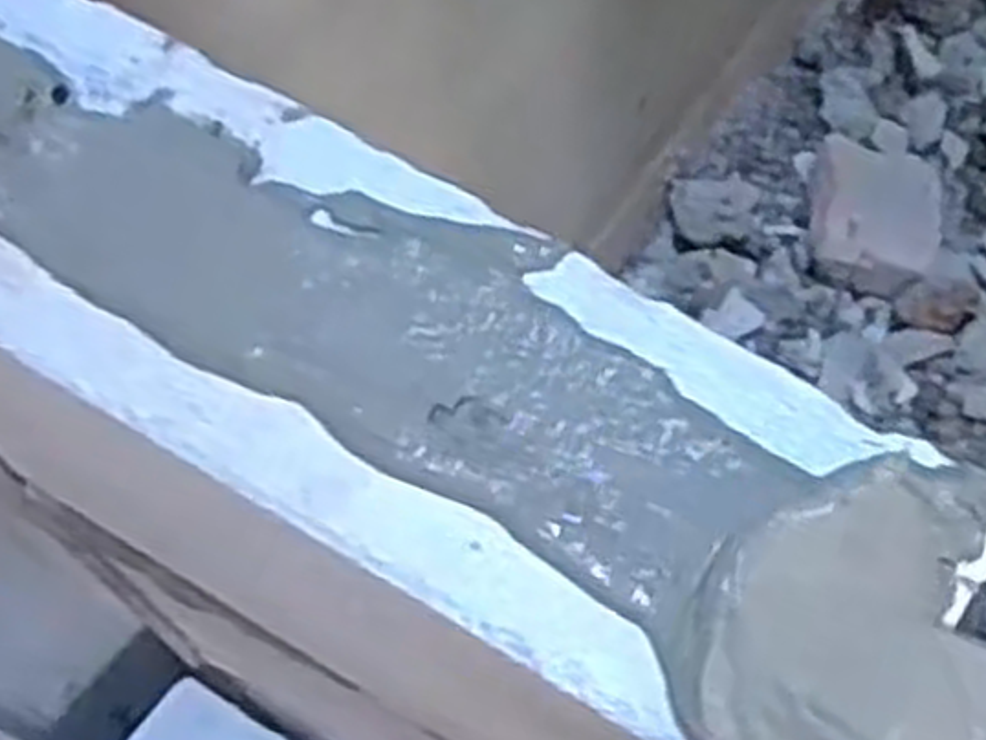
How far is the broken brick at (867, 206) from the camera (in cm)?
106.4
